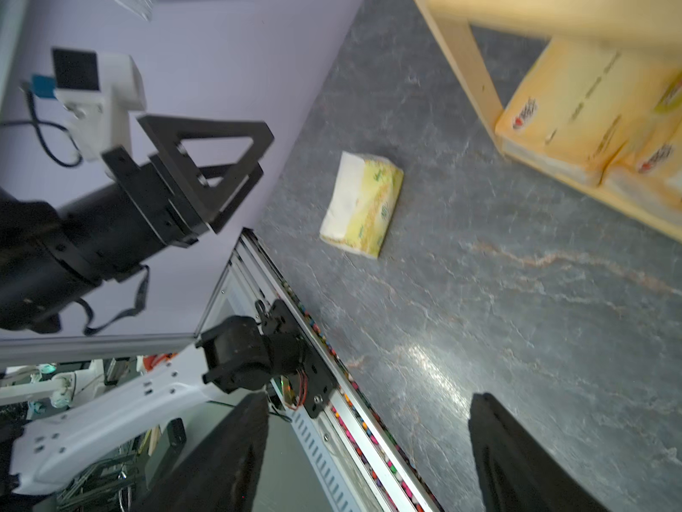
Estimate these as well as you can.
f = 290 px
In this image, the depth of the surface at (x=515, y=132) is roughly 0.252 m.
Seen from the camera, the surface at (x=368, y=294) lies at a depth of 0.420 m.
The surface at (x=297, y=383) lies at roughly 0.475 m from the camera.
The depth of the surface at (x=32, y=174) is 0.450 m.
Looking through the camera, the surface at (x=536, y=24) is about 0.115 m away.
